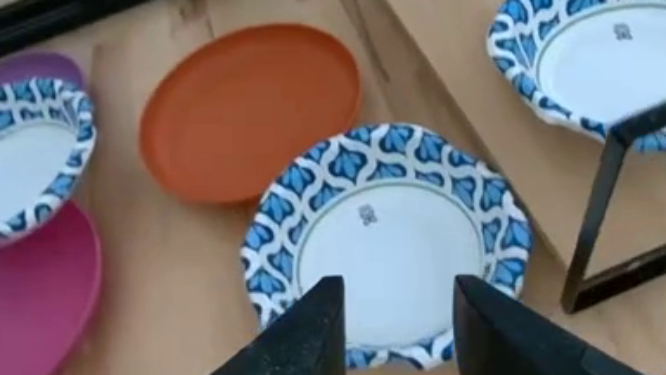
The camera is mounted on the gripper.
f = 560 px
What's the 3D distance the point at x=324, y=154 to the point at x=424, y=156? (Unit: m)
0.073 metres
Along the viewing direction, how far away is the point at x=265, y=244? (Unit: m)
0.385 metres
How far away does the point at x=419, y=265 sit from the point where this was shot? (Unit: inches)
15.2 inches
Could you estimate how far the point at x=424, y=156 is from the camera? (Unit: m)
0.404 metres
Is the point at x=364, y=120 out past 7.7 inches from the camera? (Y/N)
Y
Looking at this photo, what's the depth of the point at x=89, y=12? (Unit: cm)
65.7 centimetres
